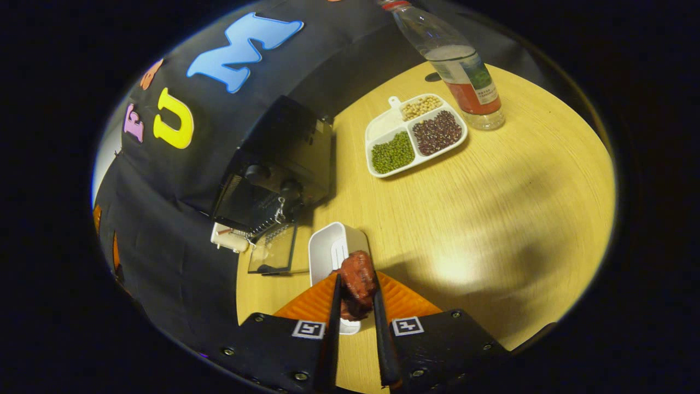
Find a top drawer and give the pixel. No top drawer in view, so I can't say.
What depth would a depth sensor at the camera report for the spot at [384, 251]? 19.4 cm.
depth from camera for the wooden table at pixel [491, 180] 13.2 cm.
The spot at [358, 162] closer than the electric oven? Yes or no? No.
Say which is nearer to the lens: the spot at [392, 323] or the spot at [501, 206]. The spot at [392, 323].
